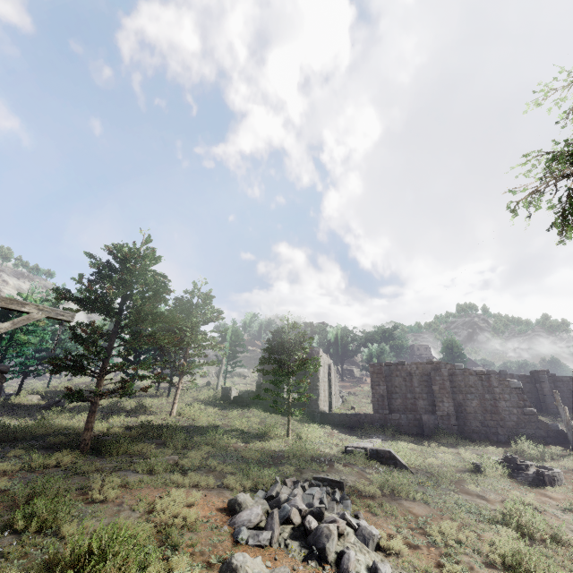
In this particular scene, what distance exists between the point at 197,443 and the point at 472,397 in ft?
69.0

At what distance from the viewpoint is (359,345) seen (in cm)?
6856

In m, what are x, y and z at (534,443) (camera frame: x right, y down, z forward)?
(17.33, 10.96, 19.98)

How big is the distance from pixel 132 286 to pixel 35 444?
820 centimetres

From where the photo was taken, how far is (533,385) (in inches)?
1126

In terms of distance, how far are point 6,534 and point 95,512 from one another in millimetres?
1642

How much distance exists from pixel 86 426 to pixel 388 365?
22718 mm

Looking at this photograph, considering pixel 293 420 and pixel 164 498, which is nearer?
pixel 164 498

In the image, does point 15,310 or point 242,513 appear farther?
point 242,513

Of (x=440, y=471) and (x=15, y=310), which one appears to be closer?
(x=15, y=310)

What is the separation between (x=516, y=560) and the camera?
740 cm

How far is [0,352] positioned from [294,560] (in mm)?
26693

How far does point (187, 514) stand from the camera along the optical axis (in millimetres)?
7148

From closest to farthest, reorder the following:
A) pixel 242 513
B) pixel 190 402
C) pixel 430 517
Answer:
pixel 242 513
pixel 430 517
pixel 190 402

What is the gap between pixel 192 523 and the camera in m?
6.98

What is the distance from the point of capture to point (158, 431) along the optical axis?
15.9 meters

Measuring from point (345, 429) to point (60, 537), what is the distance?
21.6m

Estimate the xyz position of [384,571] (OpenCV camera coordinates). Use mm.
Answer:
(2152, 6260, 6289)

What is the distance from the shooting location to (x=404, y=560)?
7312 millimetres

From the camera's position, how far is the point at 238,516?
24.5 ft

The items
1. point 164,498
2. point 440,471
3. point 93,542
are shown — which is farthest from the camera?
point 440,471

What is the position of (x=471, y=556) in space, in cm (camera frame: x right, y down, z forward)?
(500, 729, 774)

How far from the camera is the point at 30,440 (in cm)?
1354
